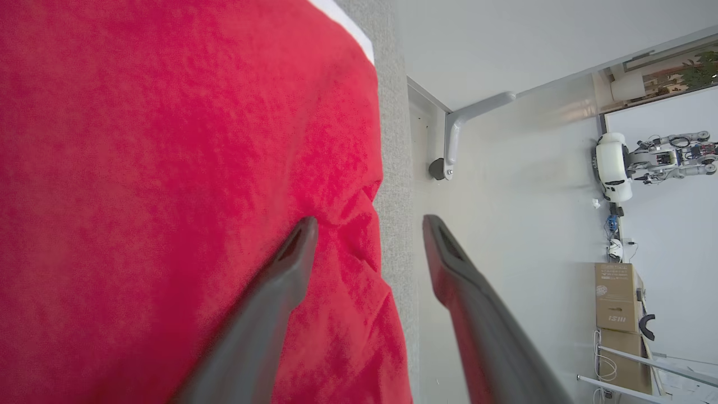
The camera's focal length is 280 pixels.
How far does pixel (390, 348) lie from the point of view of this shot?
A. 11.6 centimeters
B. 20.4 centimeters
=> A
If I'm looking through this camera, how far away is pixel (652, 120)?
A. 872.9 centimeters
B. 473.9 centimeters
C. 257.3 centimeters
=> C
In this image, is pixel (446, 78) over 40 centimeters away from the camera?
A. Yes
B. No
=> A
Give me the depth of pixel (394, 179).
A. 17.6 centimeters
B. 47.6 centimeters
C. 78.3 centimeters
D. 29.0 centimeters
=> A
Estimate how far from the lens pixel (658, 16) is.
A. 95.1 centimeters
B. 46.1 centimeters
=> B
